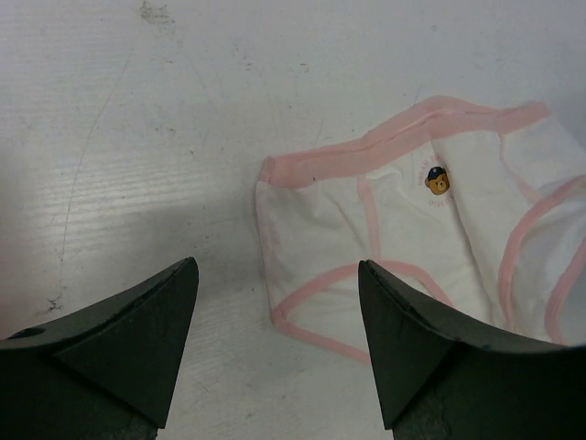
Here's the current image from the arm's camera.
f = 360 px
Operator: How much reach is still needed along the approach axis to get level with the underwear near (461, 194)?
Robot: It's 11.9 cm.
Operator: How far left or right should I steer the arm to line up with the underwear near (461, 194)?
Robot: Estimate: 13.8 cm to the right.
